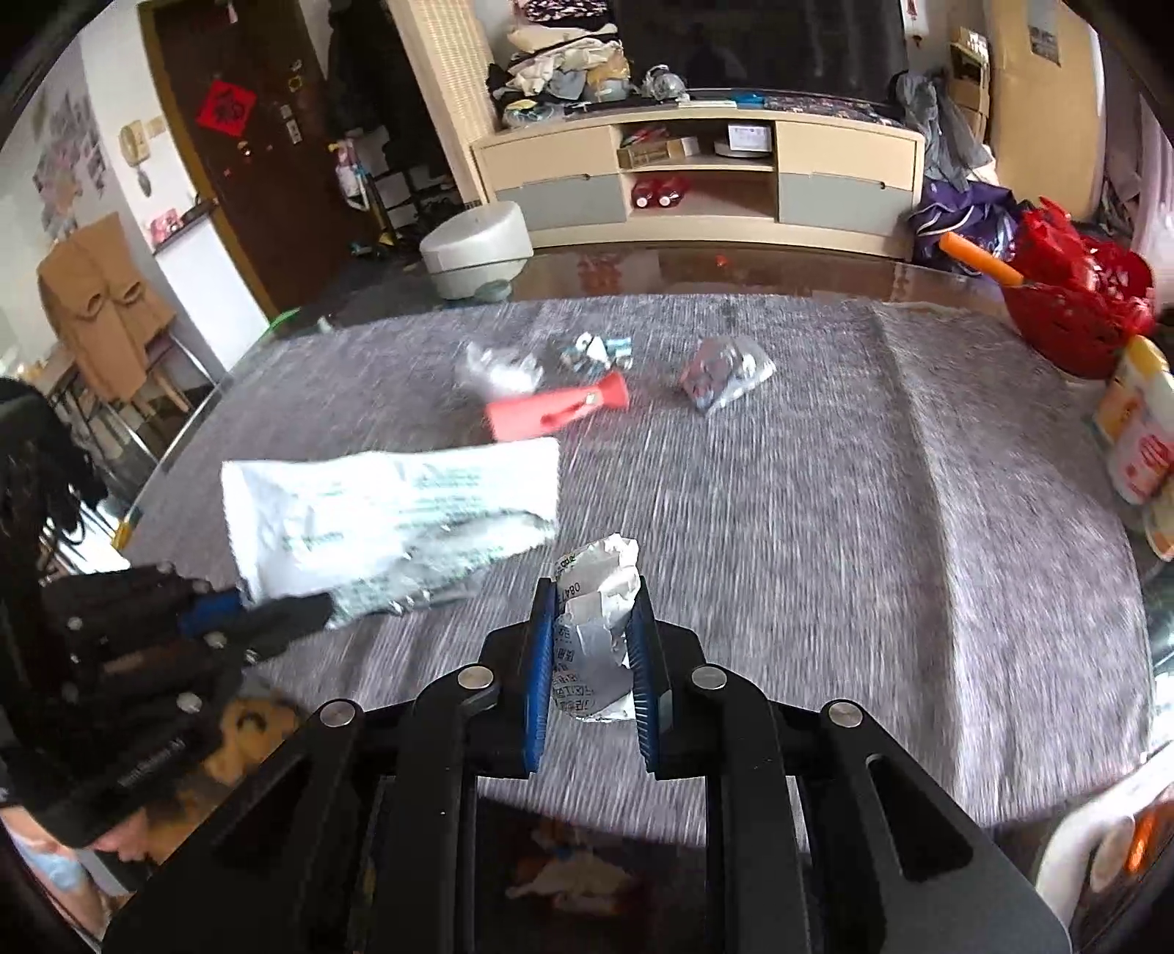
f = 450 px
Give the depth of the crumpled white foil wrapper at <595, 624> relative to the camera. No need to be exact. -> The depth is 10 cm.
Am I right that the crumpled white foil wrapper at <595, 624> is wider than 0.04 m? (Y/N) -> N
